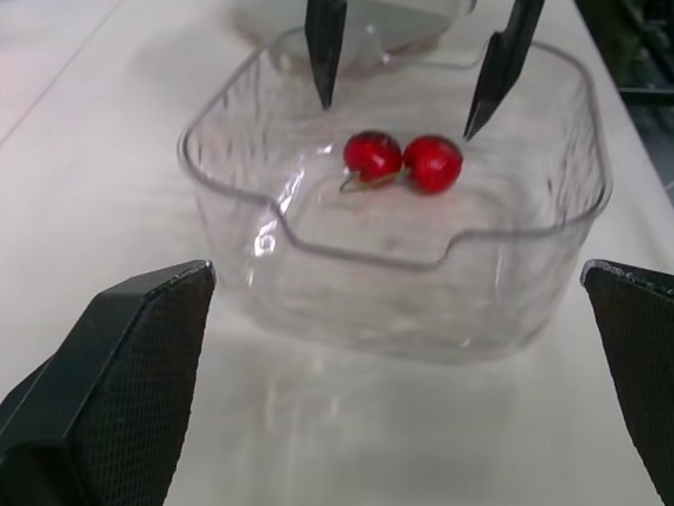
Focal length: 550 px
What depth would a depth sensor at the camera report for point x=325, y=131? Measure in mm.
335
For this image, determine the depth of point x=444, y=485. Measure in mm.
193
Compute the depth of point x=314, y=420 in camera coordinates. Measure in mm.
212
What's nearer the camera in this picture, point x=407, y=377 or point x=110, y=31?
point x=407, y=377
Estimate the extra distance from the camera to point x=439, y=331 compared with point x=231, y=449. Measure in mm.
33
How far is point x=110, y=31 located from point x=407, y=377? Measure in mm.
390
